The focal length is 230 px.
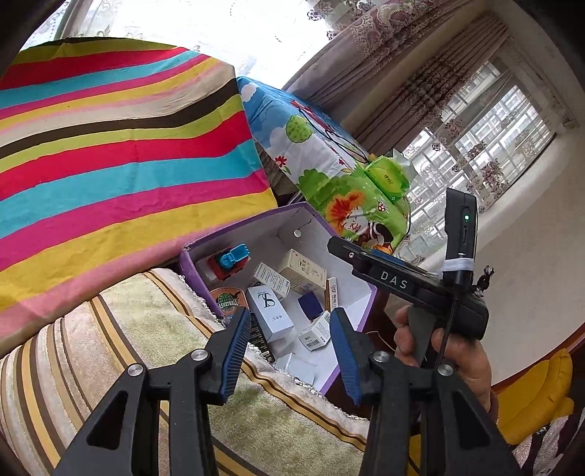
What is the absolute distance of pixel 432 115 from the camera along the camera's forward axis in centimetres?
97.3

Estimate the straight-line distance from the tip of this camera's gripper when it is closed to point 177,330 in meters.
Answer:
0.08

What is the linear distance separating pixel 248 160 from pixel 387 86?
3.747 feet

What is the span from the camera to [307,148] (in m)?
0.53

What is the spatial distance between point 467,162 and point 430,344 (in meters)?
1.63

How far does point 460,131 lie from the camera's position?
1.02 m

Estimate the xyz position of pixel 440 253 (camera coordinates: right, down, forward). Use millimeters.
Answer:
(1102, 3, 1370)

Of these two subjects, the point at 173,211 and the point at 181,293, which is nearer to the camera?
the point at 181,293

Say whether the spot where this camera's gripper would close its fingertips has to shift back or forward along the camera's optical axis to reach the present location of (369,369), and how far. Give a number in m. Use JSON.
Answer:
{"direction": "back", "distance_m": 0.061}

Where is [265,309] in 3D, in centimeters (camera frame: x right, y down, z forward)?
(-3.3, 8.3, 32.5)

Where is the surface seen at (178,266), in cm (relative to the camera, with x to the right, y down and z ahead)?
(-12.8, 1.5, 24.2)

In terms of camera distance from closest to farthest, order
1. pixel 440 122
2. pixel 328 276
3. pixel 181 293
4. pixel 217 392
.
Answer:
pixel 217 392, pixel 181 293, pixel 328 276, pixel 440 122

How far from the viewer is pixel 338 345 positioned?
0.318ft

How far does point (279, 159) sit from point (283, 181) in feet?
2.59

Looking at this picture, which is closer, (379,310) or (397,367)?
(397,367)

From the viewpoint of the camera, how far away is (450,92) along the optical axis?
834 mm

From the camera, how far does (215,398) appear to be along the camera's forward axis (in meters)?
0.06

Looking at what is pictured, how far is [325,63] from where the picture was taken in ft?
2.25

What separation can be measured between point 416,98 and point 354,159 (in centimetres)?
94.9

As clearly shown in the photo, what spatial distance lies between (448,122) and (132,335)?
1.78 metres

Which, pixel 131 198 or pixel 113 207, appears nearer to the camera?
pixel 113 207

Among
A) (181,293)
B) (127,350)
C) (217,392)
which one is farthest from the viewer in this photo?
(181,293)

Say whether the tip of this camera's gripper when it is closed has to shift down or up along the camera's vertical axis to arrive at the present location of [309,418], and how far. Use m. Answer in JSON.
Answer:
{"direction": "down", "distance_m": 0.081}

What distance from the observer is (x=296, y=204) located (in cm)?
42.7

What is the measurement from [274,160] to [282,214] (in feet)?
0.82

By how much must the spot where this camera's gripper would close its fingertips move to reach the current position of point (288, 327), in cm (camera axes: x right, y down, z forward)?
(0.0, 7.6, 18.9)

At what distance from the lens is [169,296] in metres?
0.17
